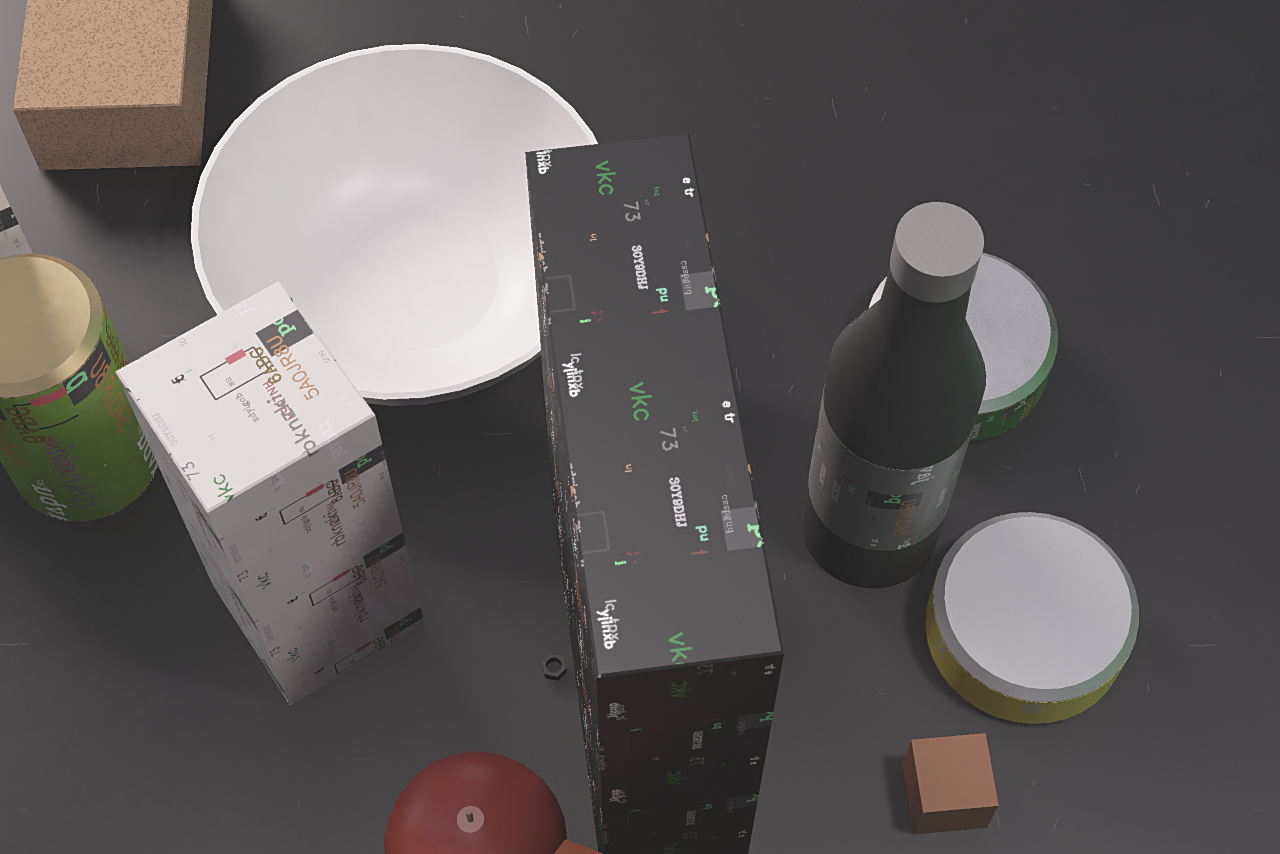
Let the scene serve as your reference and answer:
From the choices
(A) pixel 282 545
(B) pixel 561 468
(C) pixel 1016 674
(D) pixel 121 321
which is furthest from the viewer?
(D) pixel 121 321

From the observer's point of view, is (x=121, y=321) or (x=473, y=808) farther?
(x=121, y=321)

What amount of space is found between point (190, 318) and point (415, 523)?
151 millimetres

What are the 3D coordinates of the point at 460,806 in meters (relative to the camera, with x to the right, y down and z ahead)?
(-0.068, 0.143, 0.774)

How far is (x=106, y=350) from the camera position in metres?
0.818

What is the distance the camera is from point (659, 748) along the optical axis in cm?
64.2

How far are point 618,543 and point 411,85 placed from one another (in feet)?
1.384

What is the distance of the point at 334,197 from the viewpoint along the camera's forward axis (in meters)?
0.967

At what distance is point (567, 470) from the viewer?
619mm

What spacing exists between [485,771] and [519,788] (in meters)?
0.015

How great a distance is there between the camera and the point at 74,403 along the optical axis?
815 mm

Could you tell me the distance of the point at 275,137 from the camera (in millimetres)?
946

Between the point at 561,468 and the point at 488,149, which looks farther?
the point at 488,149

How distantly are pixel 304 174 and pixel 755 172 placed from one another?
0.215 m

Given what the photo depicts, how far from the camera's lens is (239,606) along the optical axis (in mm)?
806

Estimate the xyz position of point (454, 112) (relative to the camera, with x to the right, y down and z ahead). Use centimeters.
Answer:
(-8.7, -14.8, 96.5)

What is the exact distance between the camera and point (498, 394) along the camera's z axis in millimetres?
930
